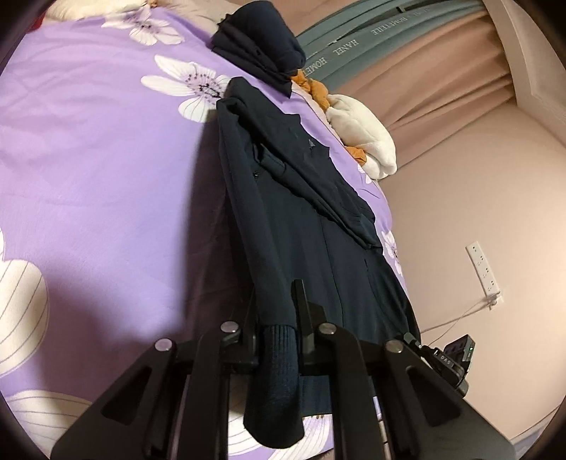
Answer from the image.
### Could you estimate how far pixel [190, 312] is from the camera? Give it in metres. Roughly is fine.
0.13

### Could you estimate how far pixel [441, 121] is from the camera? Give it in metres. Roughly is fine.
1.20

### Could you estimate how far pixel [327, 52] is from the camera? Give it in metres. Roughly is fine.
0.98

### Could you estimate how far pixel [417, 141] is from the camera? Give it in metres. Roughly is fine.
1.37

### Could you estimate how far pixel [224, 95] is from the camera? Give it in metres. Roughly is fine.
0.33

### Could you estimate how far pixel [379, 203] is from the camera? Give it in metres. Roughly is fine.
0.90

